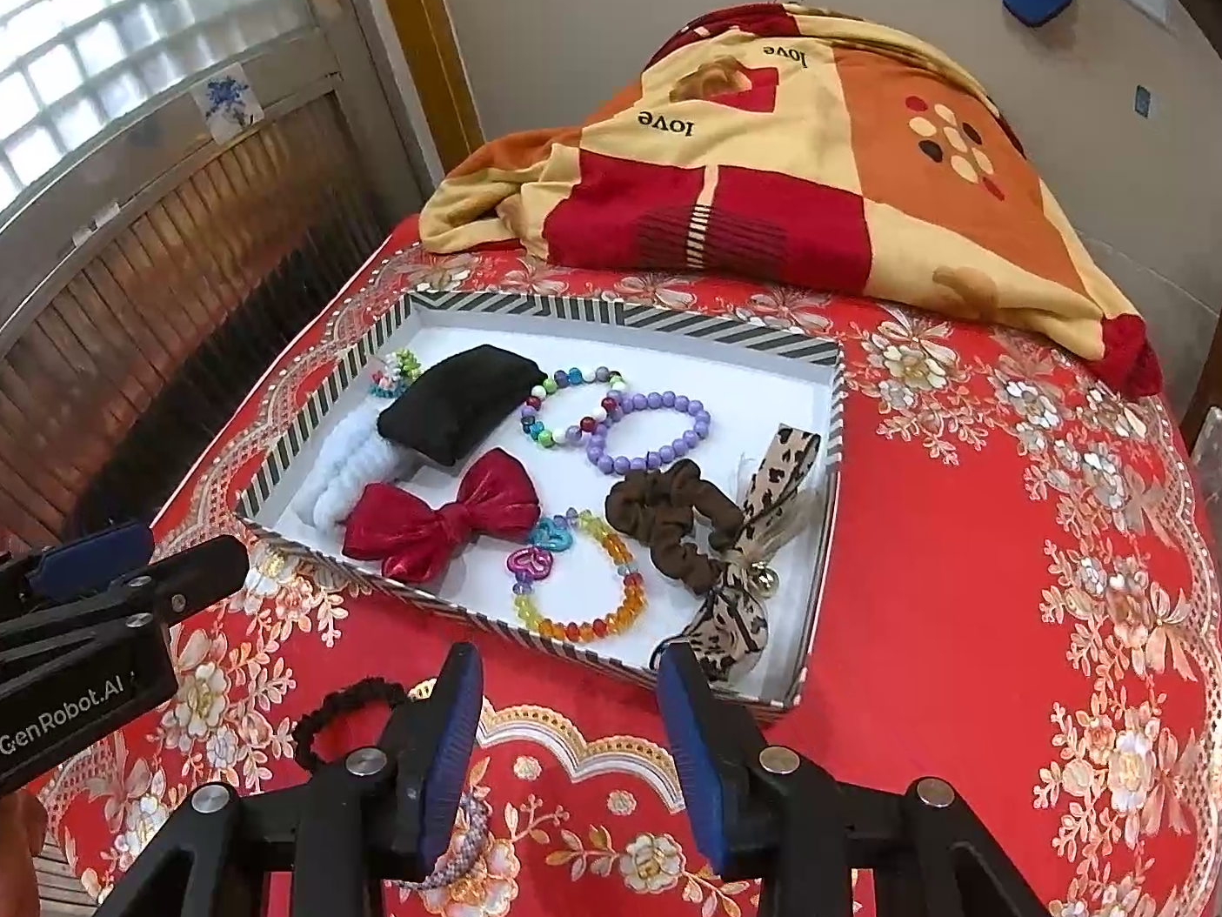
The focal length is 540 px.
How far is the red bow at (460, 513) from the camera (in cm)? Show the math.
Real span ≈ 10.9 cm
Opposite edges: (343, 547), (535, 493)
Span in pixels = √((535 − 343)² + (547 − 493)²) = 199 px
Distance = focal length × real span ÷ span in pixels = 540 × 10.9 ÷ 199 = 29.6 cm
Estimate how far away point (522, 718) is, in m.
0.237
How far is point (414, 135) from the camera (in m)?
0.628
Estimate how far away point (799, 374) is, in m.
0.314
